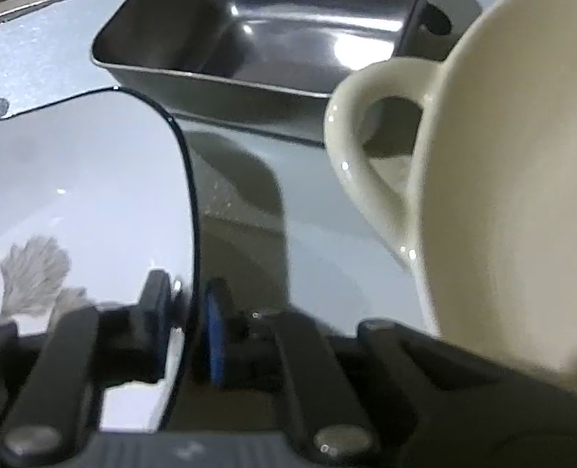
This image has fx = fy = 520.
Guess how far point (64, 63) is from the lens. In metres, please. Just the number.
0.317
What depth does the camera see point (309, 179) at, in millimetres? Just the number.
224
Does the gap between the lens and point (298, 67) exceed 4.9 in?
Yes.
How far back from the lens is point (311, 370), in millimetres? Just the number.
81
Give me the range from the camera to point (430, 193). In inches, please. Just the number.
5.7
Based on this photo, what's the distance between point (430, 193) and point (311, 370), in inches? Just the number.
3.1
